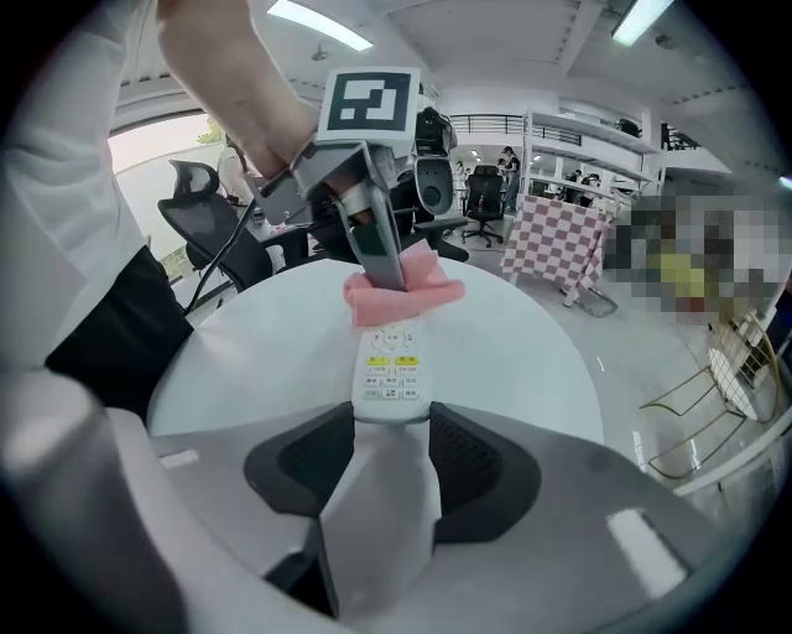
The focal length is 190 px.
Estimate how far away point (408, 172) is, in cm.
15.4
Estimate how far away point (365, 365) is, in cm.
11.5
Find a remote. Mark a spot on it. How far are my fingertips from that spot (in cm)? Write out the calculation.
Where the fingertips would meet: pixel (382, 401), depth ≈ 10.7 cm
Remote: pixel (390, 367), depth ≈ 11.5 cm
Ahead = object depth - fingertip depth = 11.5 - 10.7 = 0.8 cm
Right of the fingertips ≈ 0.4 cm
Down from the fingertips ≈ -1.9 cm
Straight-line distance = sqrt(ahead^2 + right^2 + down^2) = sqrt(0.8^2 + 0.4^2 + (-1.9)^2) = 2.1 cm
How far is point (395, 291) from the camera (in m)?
0.17
